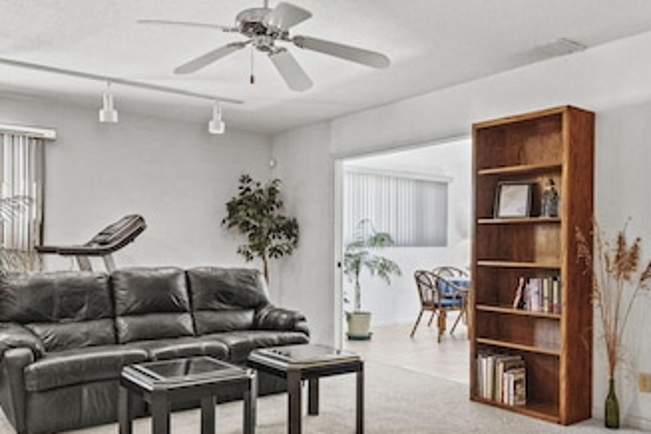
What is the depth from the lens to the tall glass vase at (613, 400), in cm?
384.0
